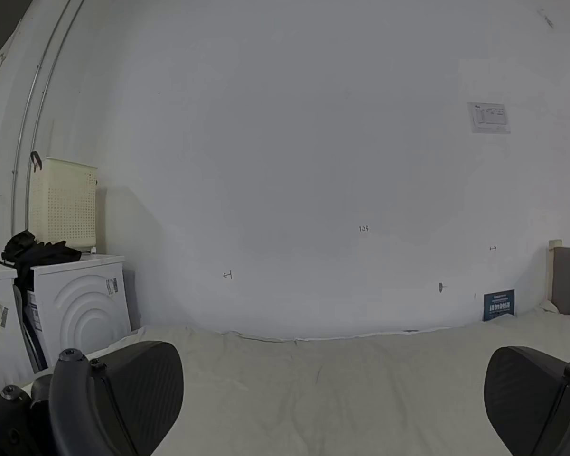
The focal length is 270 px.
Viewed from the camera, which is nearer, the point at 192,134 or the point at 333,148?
the point at 333,148

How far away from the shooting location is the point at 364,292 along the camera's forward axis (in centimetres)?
113.0

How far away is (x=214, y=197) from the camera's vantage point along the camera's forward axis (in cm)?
130.8

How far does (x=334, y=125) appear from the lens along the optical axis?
1.161m

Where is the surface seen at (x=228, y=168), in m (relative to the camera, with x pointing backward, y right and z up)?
(-1.289, -0.283, 0.284)

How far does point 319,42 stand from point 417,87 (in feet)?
1.822

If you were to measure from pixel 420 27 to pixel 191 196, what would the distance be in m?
1.510

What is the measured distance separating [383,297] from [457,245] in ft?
1.348

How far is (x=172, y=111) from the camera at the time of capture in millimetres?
1383

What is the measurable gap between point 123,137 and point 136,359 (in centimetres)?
182.6

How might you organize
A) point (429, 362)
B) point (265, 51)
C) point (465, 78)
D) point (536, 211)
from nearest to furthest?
point (429, 362)
point (536, 211)
point (465, 78)
point (265, 51)

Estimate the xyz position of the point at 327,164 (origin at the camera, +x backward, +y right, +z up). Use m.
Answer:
(-1.170, 0.186, 0.282)

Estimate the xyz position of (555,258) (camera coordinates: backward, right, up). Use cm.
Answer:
(-80.1, 121.9, -17.0)

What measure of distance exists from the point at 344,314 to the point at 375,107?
96.6 cm

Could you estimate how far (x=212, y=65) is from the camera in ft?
4.343

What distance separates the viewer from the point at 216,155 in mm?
1306

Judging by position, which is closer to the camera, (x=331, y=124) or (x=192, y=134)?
(x=331, y=124)

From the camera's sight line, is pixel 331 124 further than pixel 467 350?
Yes

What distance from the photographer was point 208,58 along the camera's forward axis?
1332 mm

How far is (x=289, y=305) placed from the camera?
1212mm

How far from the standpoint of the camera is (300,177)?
120.1cm

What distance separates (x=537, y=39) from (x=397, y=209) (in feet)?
4.851

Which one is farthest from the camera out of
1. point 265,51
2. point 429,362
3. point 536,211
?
point 265,51
